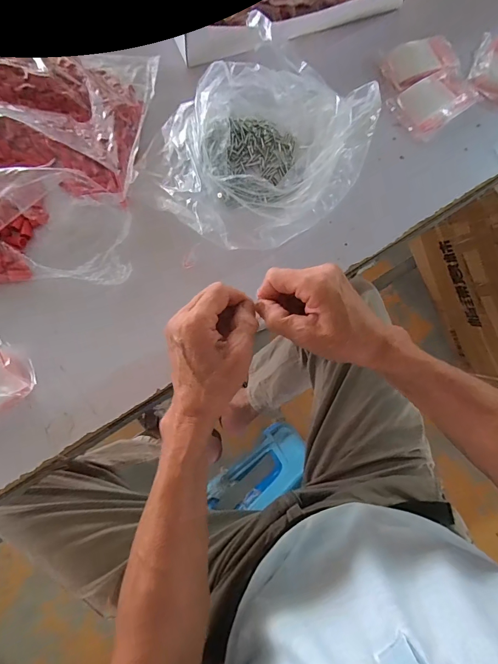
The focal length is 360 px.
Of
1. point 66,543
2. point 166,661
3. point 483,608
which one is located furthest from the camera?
point 66,543

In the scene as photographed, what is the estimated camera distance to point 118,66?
49.7 cm

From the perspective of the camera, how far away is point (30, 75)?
0.452 metres

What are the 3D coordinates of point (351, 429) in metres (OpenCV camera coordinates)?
(0.148, 0.141, 0.529)

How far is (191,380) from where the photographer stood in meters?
0.308

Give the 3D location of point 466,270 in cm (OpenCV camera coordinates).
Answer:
(56.6, -16.1, 95.1)

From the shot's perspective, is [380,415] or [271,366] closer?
[380,415]

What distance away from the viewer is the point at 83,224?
433 millimetres

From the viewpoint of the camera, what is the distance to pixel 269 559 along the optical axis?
1.228 ft

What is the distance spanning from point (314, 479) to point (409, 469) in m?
0.134

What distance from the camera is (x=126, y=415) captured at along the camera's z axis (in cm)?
38.6

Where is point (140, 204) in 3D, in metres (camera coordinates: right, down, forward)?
(-0.130, -0.151, 0.435)

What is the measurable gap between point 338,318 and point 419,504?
298mm

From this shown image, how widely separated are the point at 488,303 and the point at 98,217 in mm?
942

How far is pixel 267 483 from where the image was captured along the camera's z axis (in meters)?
0.671

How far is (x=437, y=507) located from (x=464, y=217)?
71.5 centimetres

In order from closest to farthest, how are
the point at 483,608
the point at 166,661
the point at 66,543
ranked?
the point at 483,608, the point at 166,661, the point at 66,543

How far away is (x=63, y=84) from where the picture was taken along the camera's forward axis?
0.464 metres

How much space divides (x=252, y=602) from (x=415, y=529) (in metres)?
0.176

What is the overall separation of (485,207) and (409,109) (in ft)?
1.505

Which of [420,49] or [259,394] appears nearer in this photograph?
[420,49]

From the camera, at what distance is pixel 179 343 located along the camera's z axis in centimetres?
30.9

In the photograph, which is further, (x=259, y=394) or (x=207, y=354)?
(x=259, y=394)
